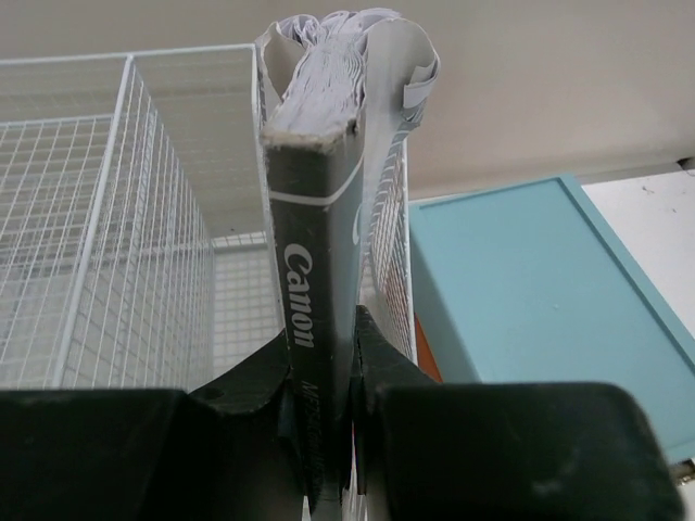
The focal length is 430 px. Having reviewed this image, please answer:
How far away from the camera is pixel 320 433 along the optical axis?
3.43 inches

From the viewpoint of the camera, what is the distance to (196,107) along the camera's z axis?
364mm

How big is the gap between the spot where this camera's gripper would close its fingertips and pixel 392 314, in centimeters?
23.2

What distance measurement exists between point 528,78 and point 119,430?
500 mm

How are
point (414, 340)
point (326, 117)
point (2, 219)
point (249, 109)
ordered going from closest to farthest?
point (326, 117) < point (414, 340) < point (249, 109) < point (2, 219)

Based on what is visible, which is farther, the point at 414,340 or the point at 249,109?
the point at 249,109

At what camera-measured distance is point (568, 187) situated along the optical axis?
1.190 feet

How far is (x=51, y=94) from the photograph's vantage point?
33.5 centimetres

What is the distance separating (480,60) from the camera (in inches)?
16.06

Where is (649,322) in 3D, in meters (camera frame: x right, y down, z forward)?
(0.214, 0.040, 0.301)

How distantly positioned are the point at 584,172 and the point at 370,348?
60.4cm

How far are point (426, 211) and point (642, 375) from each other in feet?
0.62

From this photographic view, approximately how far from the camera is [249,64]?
342 millimetres

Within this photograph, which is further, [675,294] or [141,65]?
[675,294]

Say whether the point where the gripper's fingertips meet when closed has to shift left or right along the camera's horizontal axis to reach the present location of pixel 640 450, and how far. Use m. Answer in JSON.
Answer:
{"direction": "right", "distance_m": 0.027}

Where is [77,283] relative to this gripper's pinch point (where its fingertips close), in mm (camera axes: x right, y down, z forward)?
(-117, -8, 41)

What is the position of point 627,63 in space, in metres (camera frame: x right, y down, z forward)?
(0.294, -0.216, 0.446)

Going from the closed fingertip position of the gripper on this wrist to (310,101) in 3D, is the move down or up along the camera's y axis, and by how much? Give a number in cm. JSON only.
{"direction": "up", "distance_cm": 3.9}

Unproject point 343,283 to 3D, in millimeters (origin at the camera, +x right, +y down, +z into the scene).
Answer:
(-1, 3, 67)

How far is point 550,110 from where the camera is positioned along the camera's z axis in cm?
48.4

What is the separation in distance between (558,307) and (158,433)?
31.9 centimetres

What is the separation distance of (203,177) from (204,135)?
53 millimetres

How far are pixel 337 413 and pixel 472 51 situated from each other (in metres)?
0.41

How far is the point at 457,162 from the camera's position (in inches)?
20.86

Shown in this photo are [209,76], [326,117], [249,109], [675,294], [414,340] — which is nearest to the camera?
[326,117]

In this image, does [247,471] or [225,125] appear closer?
[247,471]

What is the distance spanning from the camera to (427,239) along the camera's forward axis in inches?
13.13
